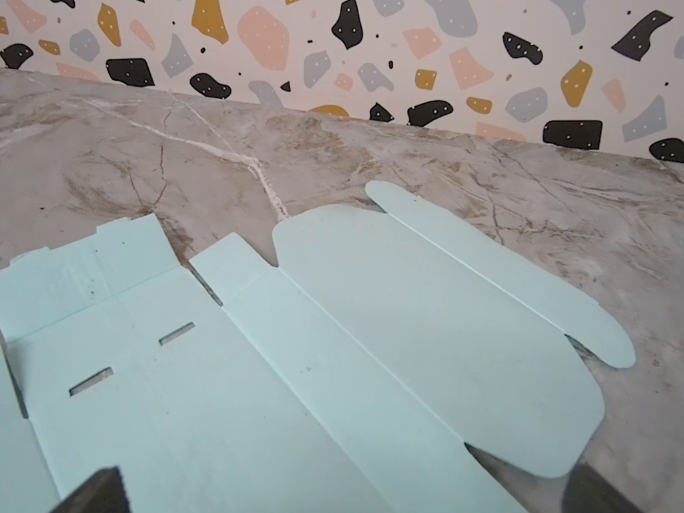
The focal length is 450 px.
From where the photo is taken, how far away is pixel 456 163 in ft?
1.336

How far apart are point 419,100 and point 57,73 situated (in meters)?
0.439

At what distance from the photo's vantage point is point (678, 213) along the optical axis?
364 mm

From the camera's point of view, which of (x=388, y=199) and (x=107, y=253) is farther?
(x=388, y=199)

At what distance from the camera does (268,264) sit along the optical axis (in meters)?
0.292

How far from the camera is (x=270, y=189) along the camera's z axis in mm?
362

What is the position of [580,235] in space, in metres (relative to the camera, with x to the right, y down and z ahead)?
(0.179, -0.016, 0.336)

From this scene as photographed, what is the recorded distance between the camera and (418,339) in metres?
0.256

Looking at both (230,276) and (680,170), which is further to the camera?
(680,170)

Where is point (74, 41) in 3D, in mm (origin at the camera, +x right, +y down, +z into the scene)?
(-310, -235, 513)

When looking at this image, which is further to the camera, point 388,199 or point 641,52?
point 641,52

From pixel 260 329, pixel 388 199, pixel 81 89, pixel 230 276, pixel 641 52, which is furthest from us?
pixel 81 89

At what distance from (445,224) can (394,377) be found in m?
0.131

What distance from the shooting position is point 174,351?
0.243 m

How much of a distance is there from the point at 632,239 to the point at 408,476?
25.2cm

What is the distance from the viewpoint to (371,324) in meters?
0.262

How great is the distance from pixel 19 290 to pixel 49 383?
0.242 feet

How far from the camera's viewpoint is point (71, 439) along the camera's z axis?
20.6cm

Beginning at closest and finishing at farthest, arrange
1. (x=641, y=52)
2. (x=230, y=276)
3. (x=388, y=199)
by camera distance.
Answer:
(x=230, y=276) → (x=388, y=199) → (x=641, y=52)

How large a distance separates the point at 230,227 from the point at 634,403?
263 millimetres

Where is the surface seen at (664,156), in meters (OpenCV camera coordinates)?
(0.328, -0.096, 0.452)

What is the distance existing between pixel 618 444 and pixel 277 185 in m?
0.274

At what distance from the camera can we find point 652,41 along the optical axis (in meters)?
0.397
